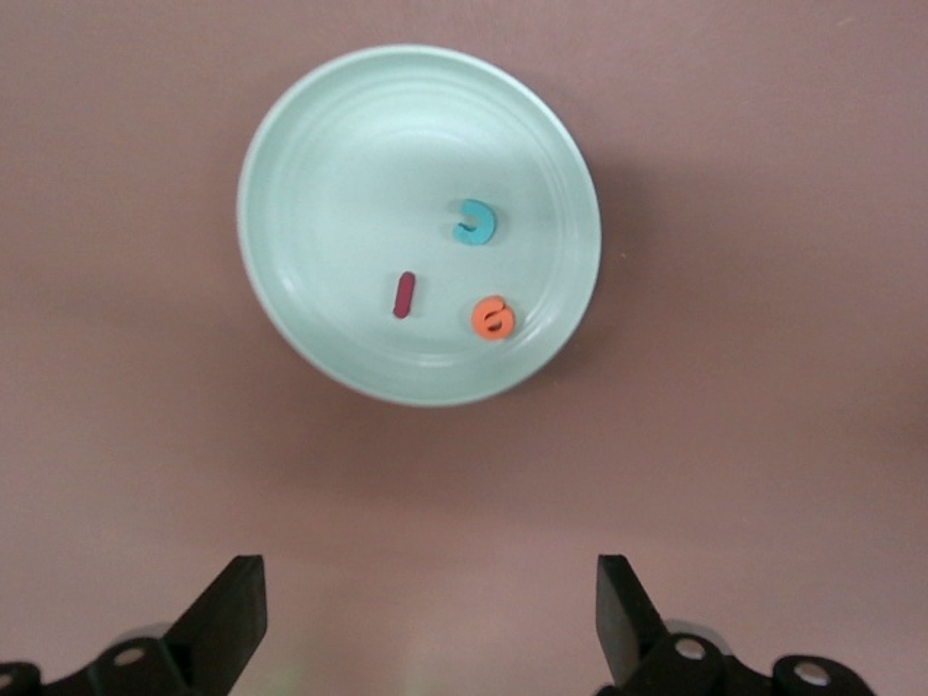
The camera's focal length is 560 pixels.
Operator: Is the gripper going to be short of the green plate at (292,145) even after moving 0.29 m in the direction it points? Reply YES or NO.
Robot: NO
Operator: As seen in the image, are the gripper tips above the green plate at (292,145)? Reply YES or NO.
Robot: NO
